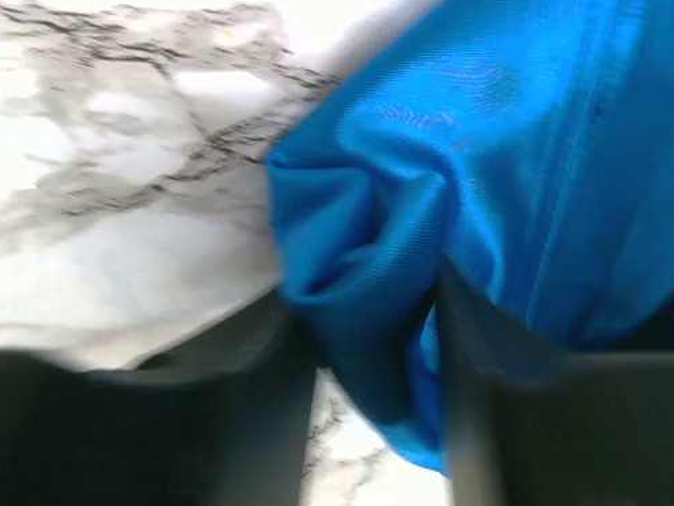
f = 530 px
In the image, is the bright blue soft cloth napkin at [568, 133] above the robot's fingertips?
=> yep
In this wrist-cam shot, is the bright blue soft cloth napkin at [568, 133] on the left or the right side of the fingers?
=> right
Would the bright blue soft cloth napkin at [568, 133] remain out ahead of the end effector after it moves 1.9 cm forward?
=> yep
